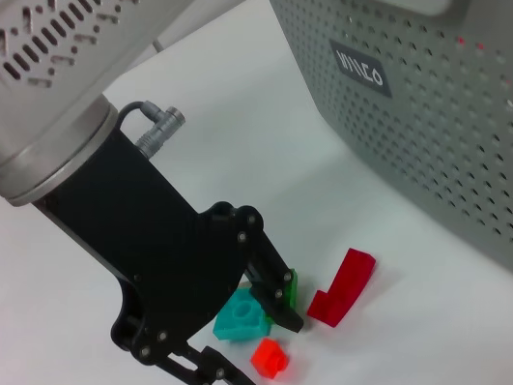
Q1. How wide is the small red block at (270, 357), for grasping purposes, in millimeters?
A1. About 19 millimeters, judging by the image.

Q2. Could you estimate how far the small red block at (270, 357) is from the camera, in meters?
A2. I'd say 0.31 meters.

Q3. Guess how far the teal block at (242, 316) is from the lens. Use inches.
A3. The camera is 13 inches from the teal block at (242, 316).

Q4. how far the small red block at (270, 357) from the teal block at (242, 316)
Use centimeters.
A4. Approximately 4 centimeters.

